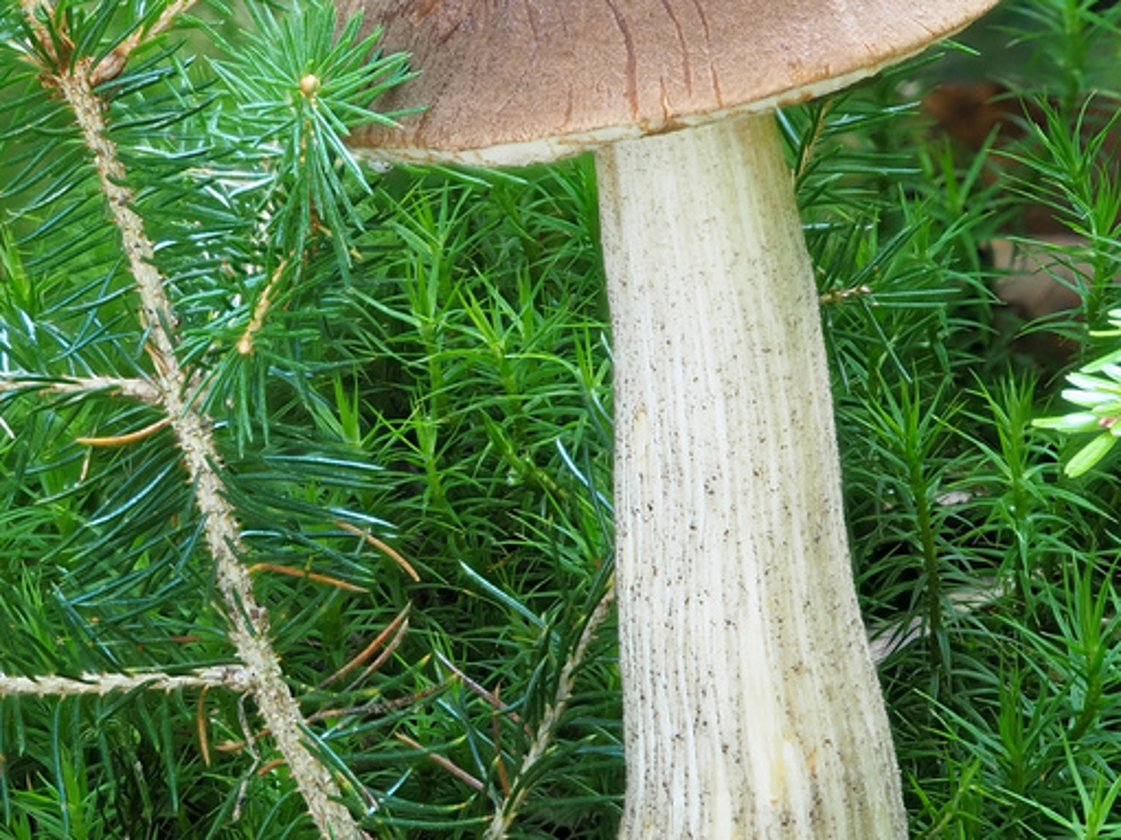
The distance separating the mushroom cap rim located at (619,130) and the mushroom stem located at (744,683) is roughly 7 cm.
